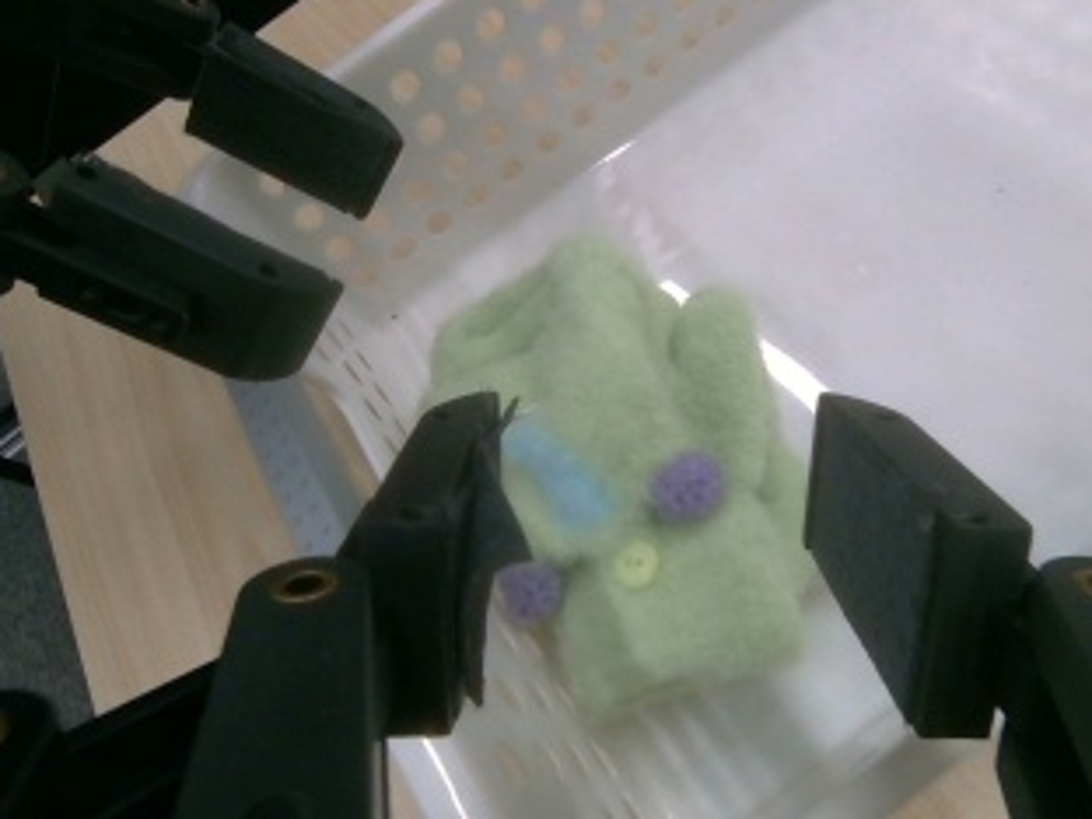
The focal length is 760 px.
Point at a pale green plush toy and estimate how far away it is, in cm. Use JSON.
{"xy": [652, 470], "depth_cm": 16.7}
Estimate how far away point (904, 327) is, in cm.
21.1
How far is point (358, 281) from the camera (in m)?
0.250
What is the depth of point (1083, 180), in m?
0.212
